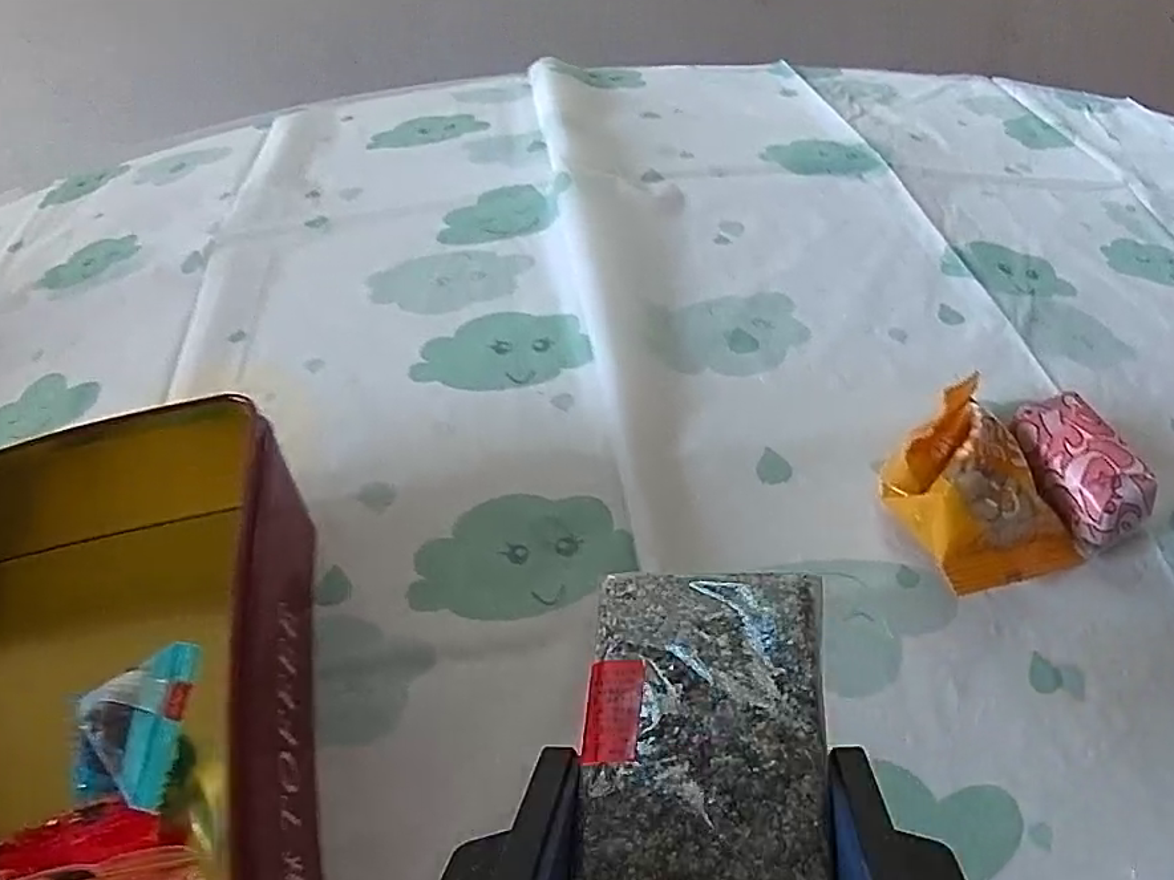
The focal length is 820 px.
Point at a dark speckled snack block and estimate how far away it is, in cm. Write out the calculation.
Location: (699, 838)
Opposite edges: (586, 767), (826, 767)
Apparent size = 826 - 586 = 240 px
Physical size ≈ 3.3 cm
Depth = focal length · physical size / apparent size = 820 · 3.3 / 240 = 11.3 cm
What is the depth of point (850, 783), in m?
0.10
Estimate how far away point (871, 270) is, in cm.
33.1
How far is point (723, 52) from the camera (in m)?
1.01
